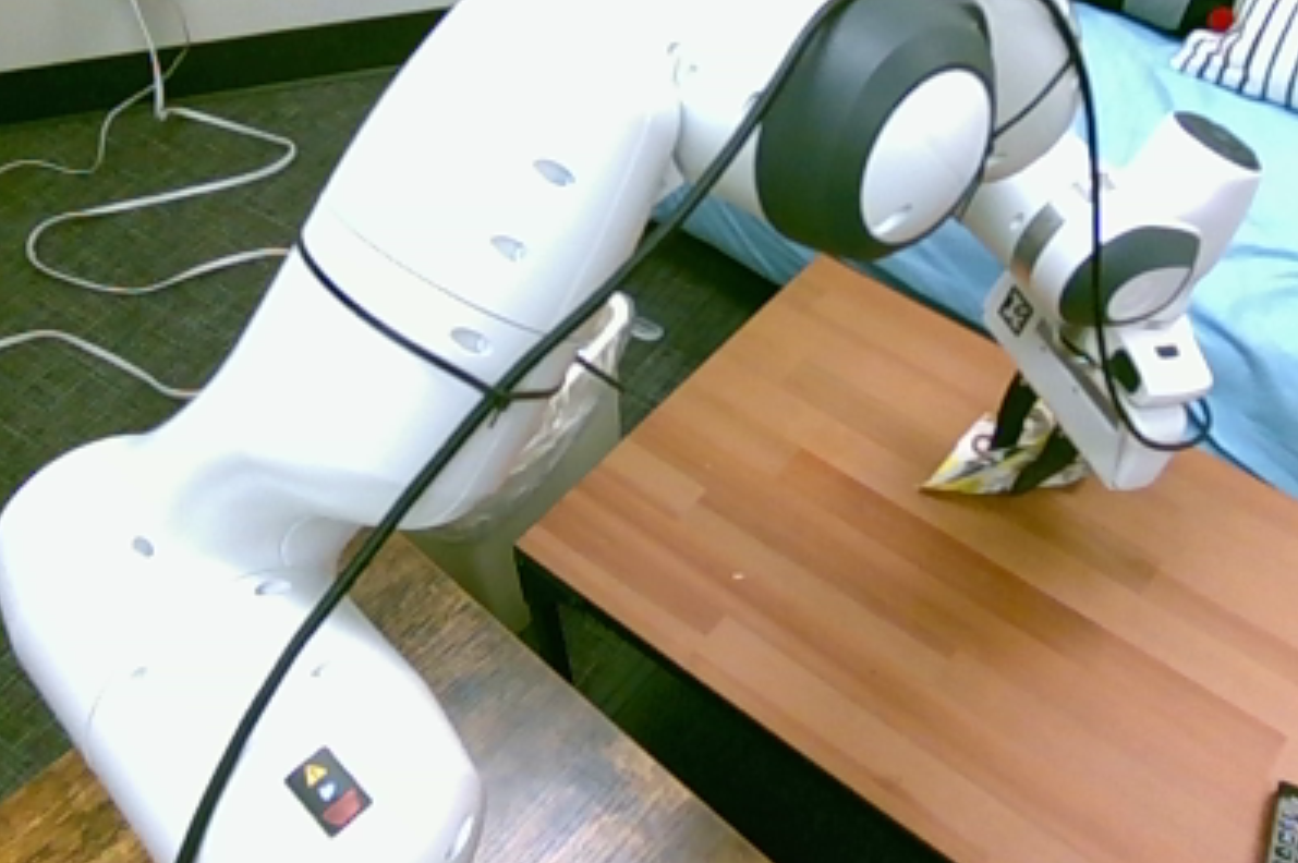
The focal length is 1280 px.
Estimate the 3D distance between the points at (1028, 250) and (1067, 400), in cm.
19.4
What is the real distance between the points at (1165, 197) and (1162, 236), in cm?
2.8
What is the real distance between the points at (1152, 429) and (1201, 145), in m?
0.20
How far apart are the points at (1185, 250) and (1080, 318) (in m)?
0.08
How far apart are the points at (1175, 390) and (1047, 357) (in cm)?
12.0
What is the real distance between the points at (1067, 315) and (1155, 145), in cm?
12.8
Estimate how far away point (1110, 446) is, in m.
0.93
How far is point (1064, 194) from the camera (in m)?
0.81
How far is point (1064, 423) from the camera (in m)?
0.99
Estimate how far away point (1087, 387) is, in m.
0.95
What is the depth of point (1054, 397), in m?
0.98
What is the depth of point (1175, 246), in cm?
80.7
